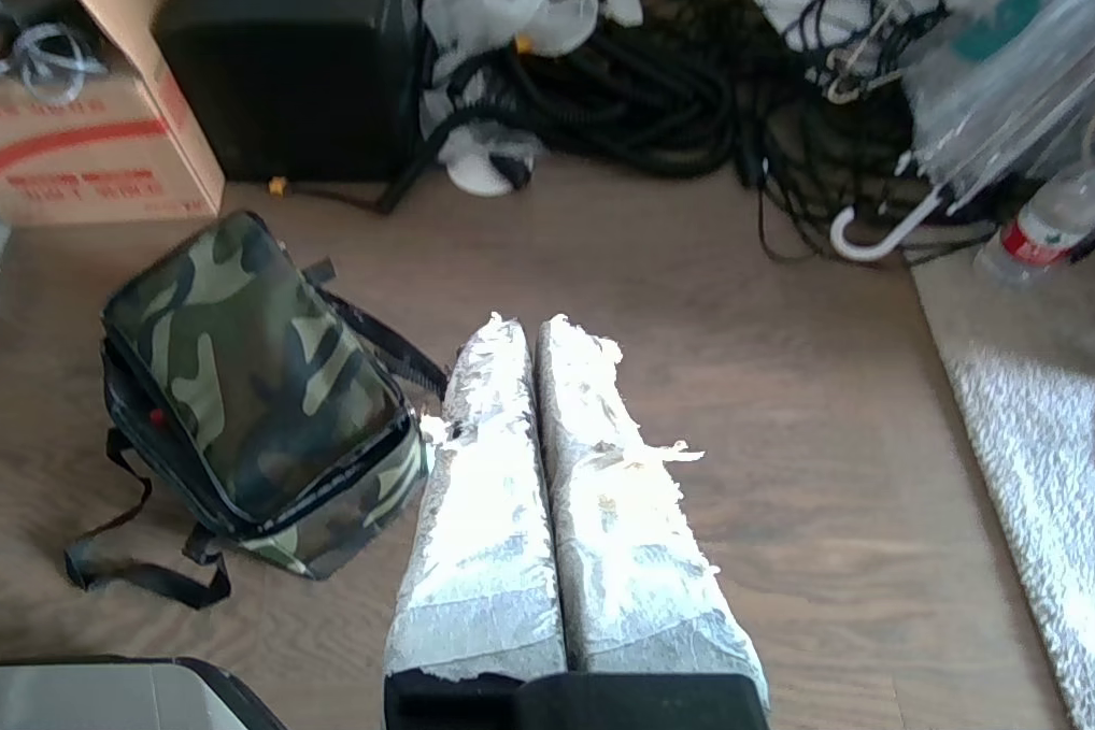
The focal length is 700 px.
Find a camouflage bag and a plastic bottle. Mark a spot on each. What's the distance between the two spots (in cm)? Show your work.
Camouflage bag: pixel (255, 400), depth ≈ 62.9 cm
Plastic bottle: pixel (1072, 203), depth ≈ 67.9 cm
Difference across the image ≈ 81.7 cm
Depth difference = 67.9 − 62.9 = 5.0 cm
Distance = √(difference across the image² + depth difference²) = √(81.7² + 5.0²) = 81.9 cm
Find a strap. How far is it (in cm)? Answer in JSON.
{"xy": [159, 580], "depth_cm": 73.2}
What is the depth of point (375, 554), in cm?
73.6
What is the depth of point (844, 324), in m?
0.813
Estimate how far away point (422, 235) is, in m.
0.918
